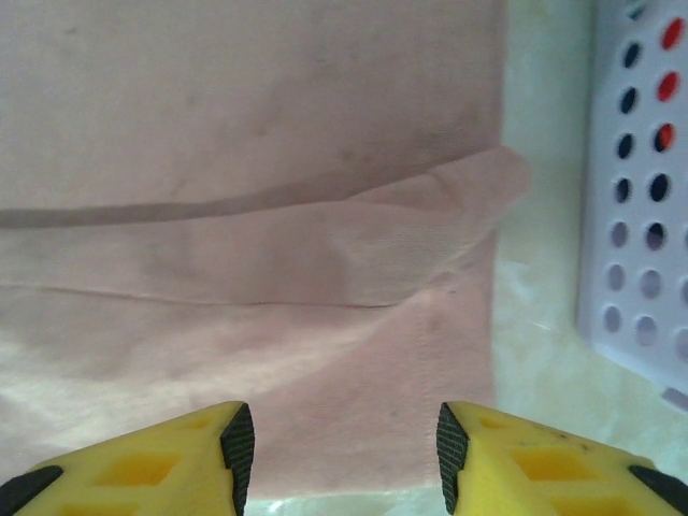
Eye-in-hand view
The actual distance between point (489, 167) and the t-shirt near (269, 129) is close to 7.6cm.
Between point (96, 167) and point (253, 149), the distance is 5.3cm.
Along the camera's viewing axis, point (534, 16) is 15.4cm out.
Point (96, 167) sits 14.3cm from the camera.
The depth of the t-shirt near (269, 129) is 14.8cm.
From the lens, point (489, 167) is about 13.6cm away.
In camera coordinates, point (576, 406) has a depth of 17.4cm.
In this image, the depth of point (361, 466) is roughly 16.5cm.
